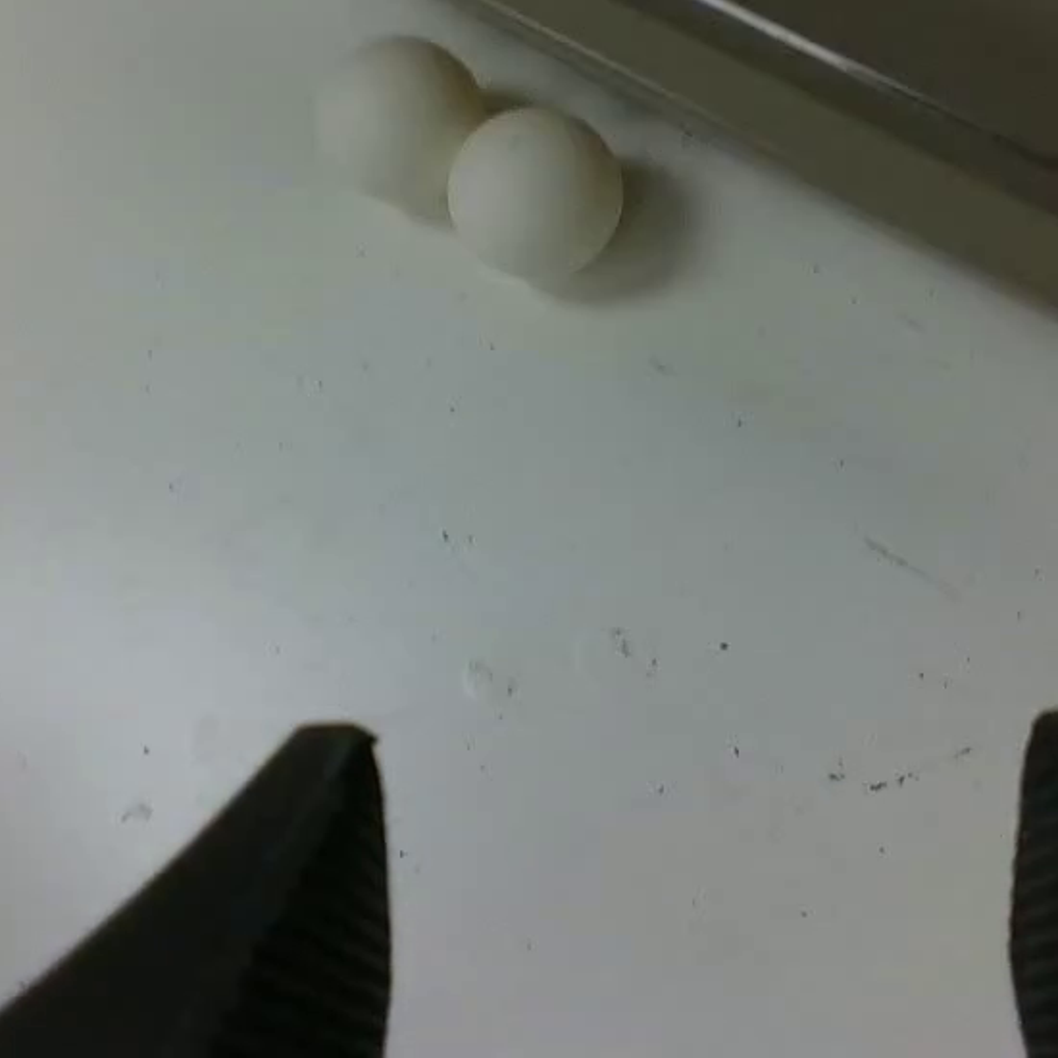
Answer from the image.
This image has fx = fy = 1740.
Jaw opening for the ball at (x=535, y=185)?
Approximately 3.9 cm.
